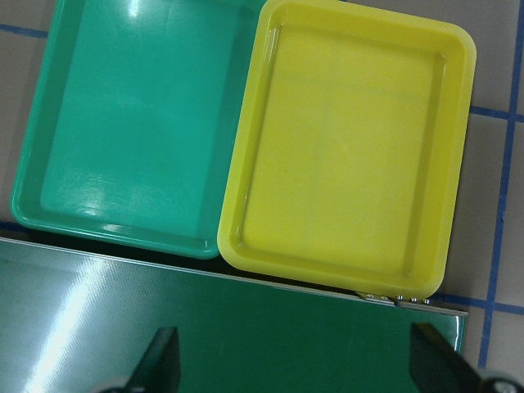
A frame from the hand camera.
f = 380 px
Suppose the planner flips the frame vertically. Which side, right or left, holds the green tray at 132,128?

left

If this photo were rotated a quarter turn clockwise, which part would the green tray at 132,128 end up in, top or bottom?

top

